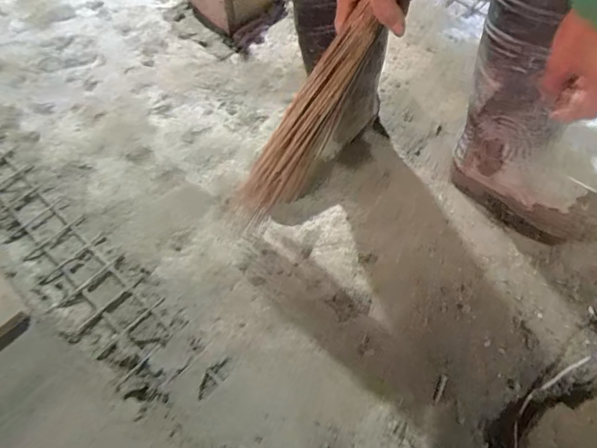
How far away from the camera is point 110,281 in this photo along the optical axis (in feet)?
2.393

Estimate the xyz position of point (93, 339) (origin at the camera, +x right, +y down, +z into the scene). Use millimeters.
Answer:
(-303, 172, 682)

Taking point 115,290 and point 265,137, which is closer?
point 115,290

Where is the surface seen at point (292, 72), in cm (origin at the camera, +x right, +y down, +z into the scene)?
(-0.9, -32.0, 92.6)

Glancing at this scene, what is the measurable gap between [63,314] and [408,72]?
2.556ft

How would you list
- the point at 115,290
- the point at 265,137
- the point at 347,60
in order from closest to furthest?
the point at 347,60 → the point at 115,290 → the point at 265,137

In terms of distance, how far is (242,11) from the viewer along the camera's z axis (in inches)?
38.65

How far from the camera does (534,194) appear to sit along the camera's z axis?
0.671 m

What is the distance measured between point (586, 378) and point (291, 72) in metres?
0.762

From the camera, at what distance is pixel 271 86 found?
3.005 ft

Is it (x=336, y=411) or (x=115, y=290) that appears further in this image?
(x=115, y=290)

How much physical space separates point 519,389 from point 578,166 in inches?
17.58

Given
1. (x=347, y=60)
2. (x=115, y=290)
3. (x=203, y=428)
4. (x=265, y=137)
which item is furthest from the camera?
(x=265, y=137)

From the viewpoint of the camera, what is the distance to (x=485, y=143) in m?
0.683

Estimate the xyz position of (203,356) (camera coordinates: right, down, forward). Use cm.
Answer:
(-13.8, 19.5, 66.2)

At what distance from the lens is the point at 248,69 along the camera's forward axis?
36.91 inches

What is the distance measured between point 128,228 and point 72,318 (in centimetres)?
16.6

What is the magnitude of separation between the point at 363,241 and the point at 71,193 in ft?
1.720

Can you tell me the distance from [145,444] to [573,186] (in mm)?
732

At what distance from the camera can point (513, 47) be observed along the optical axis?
1.784ft

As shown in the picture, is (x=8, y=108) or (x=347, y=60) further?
(x=8, y=108)

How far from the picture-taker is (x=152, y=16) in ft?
3.382

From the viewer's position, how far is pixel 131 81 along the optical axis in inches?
37.06
